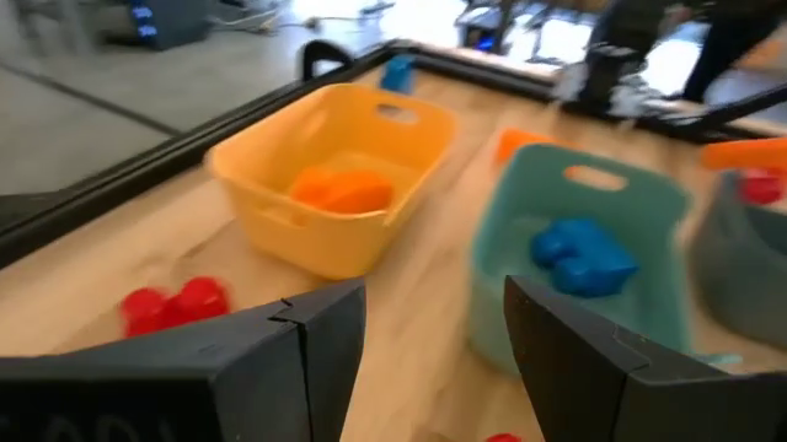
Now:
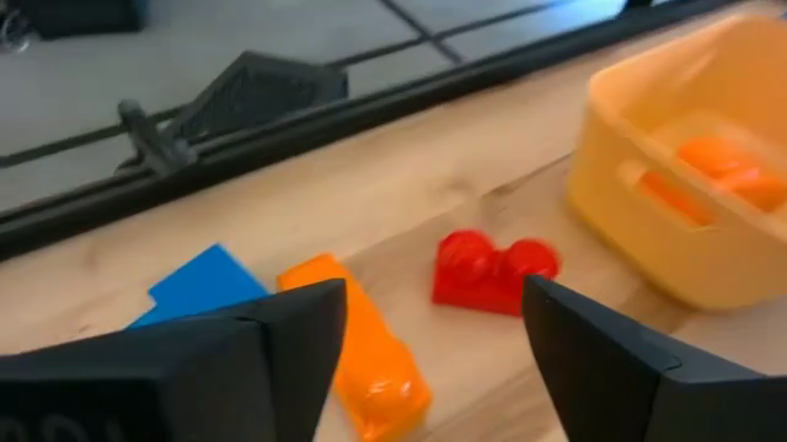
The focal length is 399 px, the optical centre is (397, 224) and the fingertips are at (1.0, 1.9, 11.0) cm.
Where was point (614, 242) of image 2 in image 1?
[279, 258]
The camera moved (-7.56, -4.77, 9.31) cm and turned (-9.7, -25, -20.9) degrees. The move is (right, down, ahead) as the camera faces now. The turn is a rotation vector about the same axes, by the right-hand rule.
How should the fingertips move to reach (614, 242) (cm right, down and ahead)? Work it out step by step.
In image 1: (279, 258)
Lens distortion: small
Corrected for the turn = (279, 258) rotated by (9.7, 25, 20.9) degrees = (461, 179)
Disparity in x = 461 - 614 = -153 px
Pixels from centre = 461 - 397 = 64 px
Depth = (focal length × move right - pixels from centre × move ahead) / disparity = (399 × (-7.56) - 64 × 9.31) / (-153) = (-3016.44 - 595.84) / (-153) = -3612.28 / (-153) = 23.6 cm
Right of the camera = (x - centre x) × depth / focal length = (614 - 397) × 23.6 / 399 = 12.8 cm
Down from the camera = (y - centre y) × depth / focal length = (242 - 224) × 23.6 / 399 = 1.1 cm
From the fingertips = (right, down, depth) - fingertips = (12.8, 1.1, 23.6) - (1.0, 1.9, 11.0) = (11.8, -0.8, 12.6) cm
Between the fingers? no
